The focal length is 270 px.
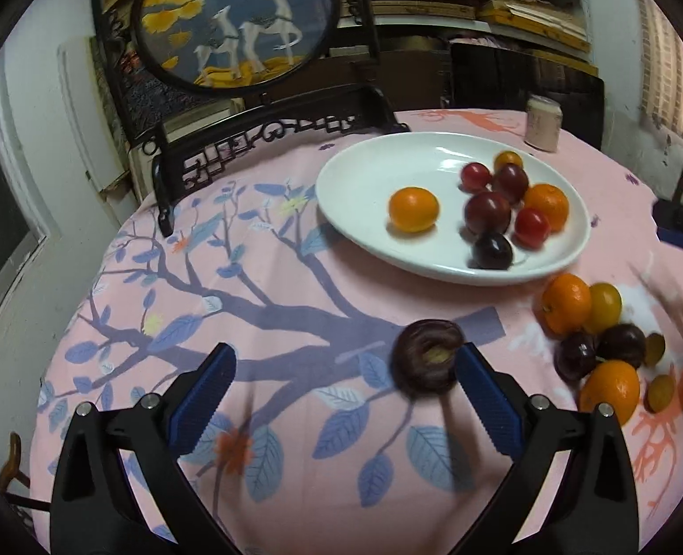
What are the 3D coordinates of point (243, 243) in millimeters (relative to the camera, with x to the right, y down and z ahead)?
(-93, -32, 245)

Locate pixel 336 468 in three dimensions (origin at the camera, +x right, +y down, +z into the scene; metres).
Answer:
(-0.003, 0.093, 0.109)

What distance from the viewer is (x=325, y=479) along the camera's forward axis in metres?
0.10

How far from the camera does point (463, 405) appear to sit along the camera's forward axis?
12.1 cm

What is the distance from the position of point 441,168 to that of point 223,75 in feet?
1.02

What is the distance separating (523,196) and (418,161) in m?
0.14

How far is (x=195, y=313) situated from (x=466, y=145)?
0.35 meters

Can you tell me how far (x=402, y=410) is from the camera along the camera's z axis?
0.414ft

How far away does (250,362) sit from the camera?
6.19 inches

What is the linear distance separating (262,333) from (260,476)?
0.09 m

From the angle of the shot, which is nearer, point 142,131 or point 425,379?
point 425,379

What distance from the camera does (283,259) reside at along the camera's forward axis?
21.8 cm

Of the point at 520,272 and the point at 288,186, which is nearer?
the point at 520,272

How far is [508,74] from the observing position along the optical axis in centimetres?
147.2

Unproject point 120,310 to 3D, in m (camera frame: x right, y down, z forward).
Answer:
(-0.228, 0.037, 0.211)

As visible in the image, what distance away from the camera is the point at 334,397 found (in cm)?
13.6

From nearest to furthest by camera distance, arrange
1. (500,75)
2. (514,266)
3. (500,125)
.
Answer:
(514,266) → (500,125) → (500,75)

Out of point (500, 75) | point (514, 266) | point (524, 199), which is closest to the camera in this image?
point (514, 266)

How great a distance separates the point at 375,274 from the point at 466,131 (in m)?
0.37

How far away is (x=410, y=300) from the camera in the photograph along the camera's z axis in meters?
0.17

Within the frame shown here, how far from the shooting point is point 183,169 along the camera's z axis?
0.32 meters

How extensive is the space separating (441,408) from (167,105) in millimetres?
1516

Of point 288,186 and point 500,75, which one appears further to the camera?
point 500,75
